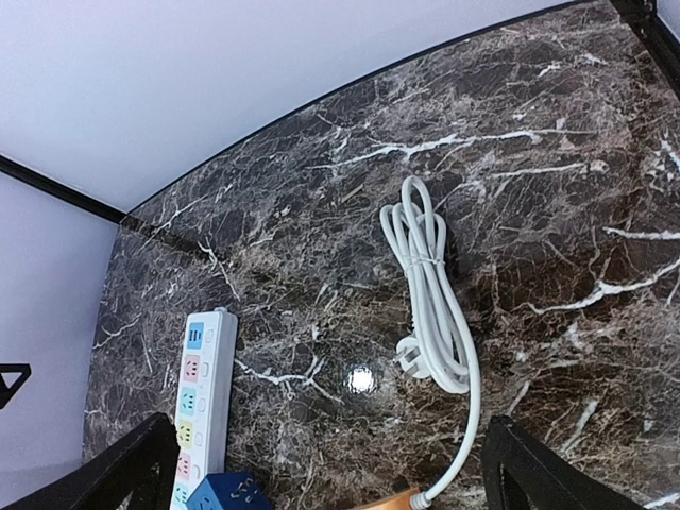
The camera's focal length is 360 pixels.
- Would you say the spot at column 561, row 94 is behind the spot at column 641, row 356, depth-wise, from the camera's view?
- Yes.
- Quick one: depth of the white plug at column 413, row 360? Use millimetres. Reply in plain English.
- From where the picture was taken, the white plug at column 413, row 360 is about 261 mm away.
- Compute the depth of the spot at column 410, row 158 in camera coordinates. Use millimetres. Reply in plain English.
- Relative to the camera, the spot at column 410, row 158 sits at a depth of 358 mm.
